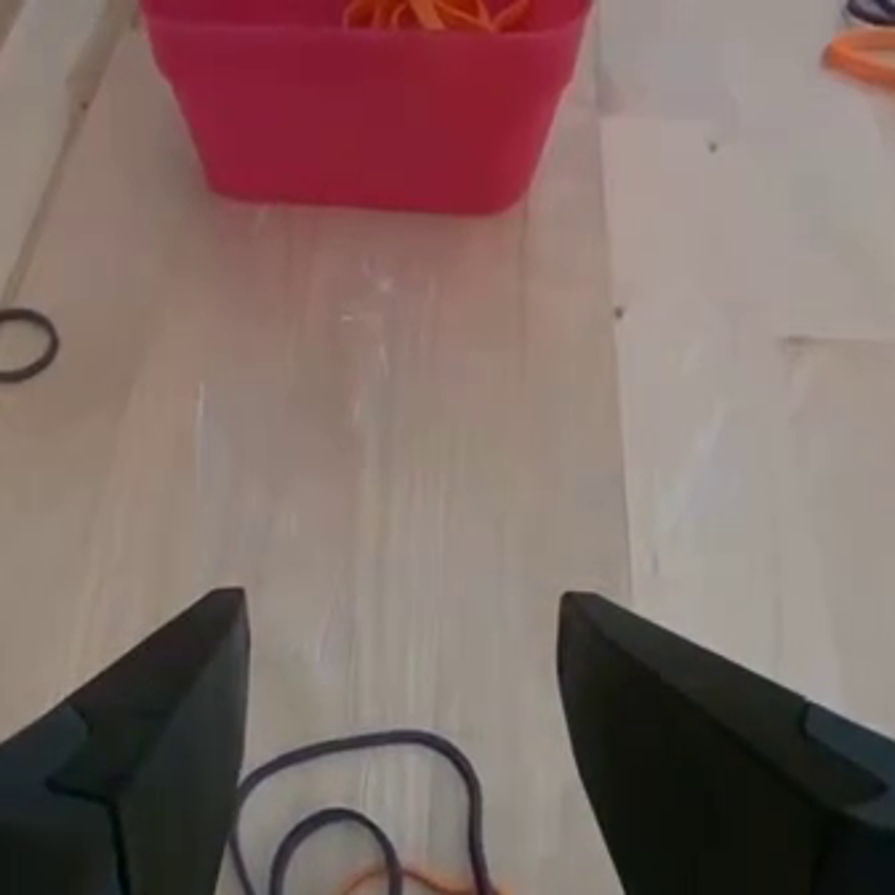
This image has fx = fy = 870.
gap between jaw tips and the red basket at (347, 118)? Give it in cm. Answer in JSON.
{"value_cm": 19.3}
